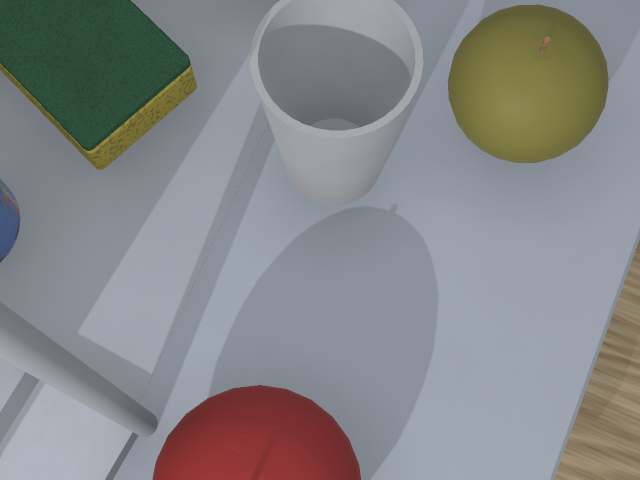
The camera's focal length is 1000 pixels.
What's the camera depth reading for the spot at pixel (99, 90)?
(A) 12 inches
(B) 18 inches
(B) 18 inches
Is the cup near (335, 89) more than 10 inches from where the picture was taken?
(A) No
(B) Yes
(B) Yes
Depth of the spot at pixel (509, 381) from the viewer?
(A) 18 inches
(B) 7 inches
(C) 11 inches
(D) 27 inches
(A) 18 inches
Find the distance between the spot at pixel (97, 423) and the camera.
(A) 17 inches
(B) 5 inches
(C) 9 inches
(A) 17 inches
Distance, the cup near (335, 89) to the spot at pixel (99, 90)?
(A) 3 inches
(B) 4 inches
(B) 4 inches
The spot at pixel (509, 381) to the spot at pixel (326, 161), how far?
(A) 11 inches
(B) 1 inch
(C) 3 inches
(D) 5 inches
(D) 5 inches
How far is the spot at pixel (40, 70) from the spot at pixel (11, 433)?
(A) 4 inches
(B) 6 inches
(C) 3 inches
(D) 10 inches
(B) 6 inches
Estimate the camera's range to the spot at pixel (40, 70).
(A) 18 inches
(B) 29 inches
(A) 18 inches
